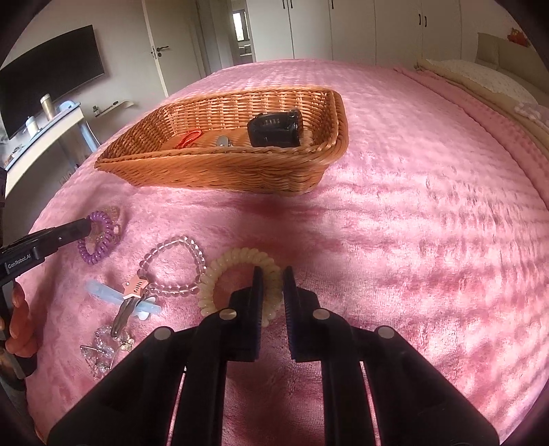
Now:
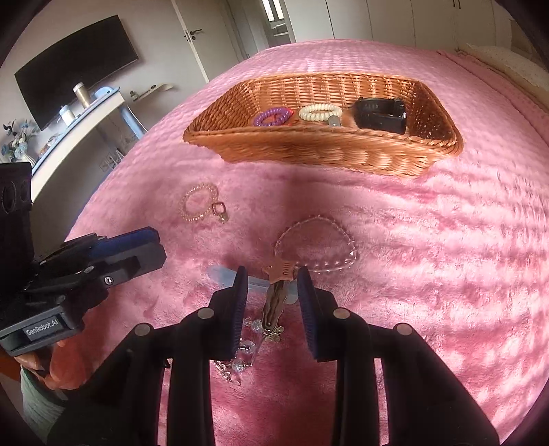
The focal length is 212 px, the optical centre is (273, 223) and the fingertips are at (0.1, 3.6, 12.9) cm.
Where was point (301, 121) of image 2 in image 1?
[201, 143]
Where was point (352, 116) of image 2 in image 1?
[248, 133]
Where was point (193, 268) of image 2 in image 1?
[87, 282]
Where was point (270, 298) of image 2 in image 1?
[122, 311]
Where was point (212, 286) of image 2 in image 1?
[96, 298]
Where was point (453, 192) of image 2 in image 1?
[350, 207]
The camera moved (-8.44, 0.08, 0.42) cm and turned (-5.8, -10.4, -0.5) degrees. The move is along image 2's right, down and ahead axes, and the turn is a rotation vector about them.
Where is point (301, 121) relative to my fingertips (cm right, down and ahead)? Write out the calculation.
In image 1: (201, 143)
Lens distortion: too large to triangulate
Estimated depth ≈ 24.6 cm
Right of the camera ≈ 3.5 cm
Down from the camera ≈ -13.0 cm
From the fingertips = (right, down, depth) − fingertips = (3.5, -13.0, 24.6) − (0.1, 3.6, 12.9) = (3.4, -16.6, 11.7) cm
If I closed now, would that point be between the fingertips? no
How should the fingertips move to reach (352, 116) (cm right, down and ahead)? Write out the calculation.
In image 1: (248, 133)
Lens distortion: too large to triangulate
Estimated depth ≈ 23.3 cm
Right of the camera ≈ 10.1 cm
Down from the camera ≈ -13.7 cm
From the fingertips = (right, down, depth) − fingertips = (10.1, -13.7, 23.3) − (0.1, 3.6, 12.9) = (10.0, -17.3, 10.4) cm
If I closed now, would that point be between the fingertips? no
